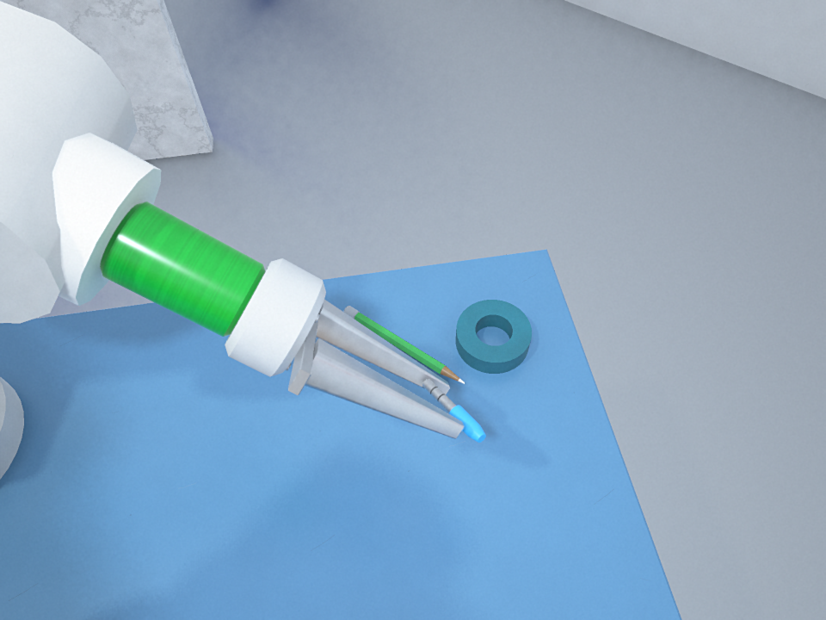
Relative to the camera, the pencil at pixel (401,344) sits at a depth of 54 cm.
Relative to the camera, the plug at pixel (456,412) sits at a depth of 38 cm.
Relative to the camera, the spot at (42,241) sits at a depth of 28 cm.
Relative to the camera, the spot at (401,340) sits at a depth of 54 cm.
